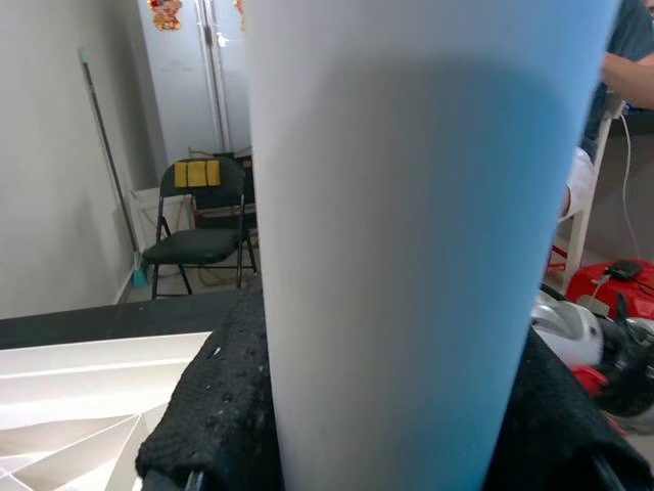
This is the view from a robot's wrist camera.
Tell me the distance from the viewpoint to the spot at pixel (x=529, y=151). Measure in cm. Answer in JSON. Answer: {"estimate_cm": 5.1}
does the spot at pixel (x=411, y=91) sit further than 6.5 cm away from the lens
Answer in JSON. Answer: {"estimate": false}
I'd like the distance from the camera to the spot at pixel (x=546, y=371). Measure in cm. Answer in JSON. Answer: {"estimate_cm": 6.5}
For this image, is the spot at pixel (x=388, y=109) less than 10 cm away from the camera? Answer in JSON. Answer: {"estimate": true}
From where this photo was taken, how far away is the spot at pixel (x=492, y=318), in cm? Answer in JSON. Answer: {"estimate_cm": 6.0}
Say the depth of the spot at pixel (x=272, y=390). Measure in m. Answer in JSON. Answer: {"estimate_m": 0.061}
